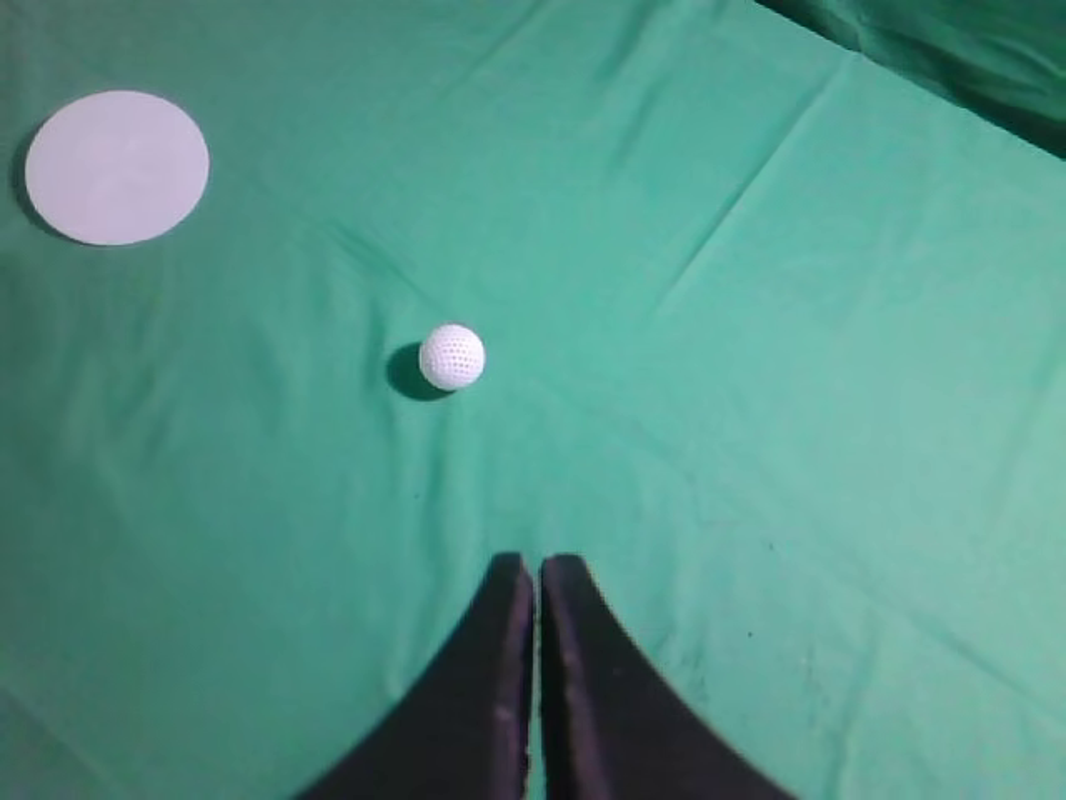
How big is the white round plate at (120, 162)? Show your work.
Real size ≈ 12.5 cm
Opposite edges: (25, 167), (209, 167)
Apparent size = 209 - 25 = 184 px
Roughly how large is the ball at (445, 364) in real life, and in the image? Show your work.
Real size ≈ 3.9 cm
Opposite edges: (429, 381), (475, 335)
Apparent size = √((475 - 429)² + (381 - 335)²) = 65 px
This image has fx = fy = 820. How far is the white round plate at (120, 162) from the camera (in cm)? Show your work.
Distance = focal length × real size / apparent size = 820 × 12.5 / 184 = 55.7 cm
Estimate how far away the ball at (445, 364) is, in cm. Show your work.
Distance = focal length × real size / apparent size = 820 × 3.9 / 65 = 49.2 cm
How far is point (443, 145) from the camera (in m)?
0.602
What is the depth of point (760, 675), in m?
0.447
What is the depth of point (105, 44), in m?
0.642
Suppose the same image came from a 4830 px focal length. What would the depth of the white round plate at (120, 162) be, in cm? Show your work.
Distance = focal length × real size / apparent size = 4830 × 12.5 / 184 = 328.1 cm
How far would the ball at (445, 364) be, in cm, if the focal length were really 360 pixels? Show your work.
Distance = focal length × real size / apparent size = 360 × 3.9 / 65 = 21.6 cm
